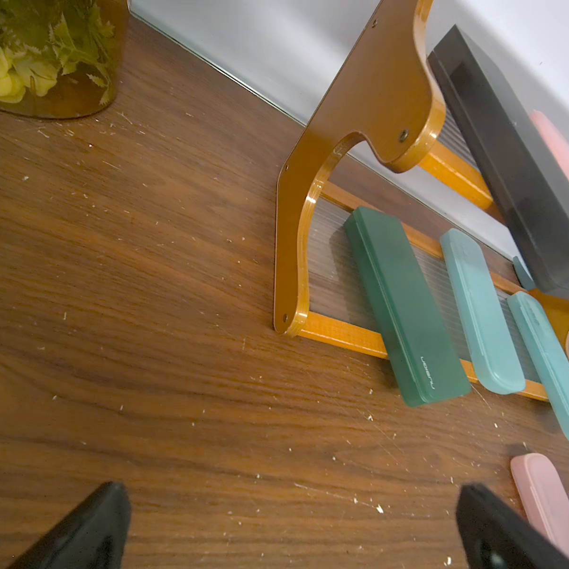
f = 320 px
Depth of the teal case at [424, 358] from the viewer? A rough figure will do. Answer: 28 cm.
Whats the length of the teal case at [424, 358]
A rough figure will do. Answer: 19 cm.
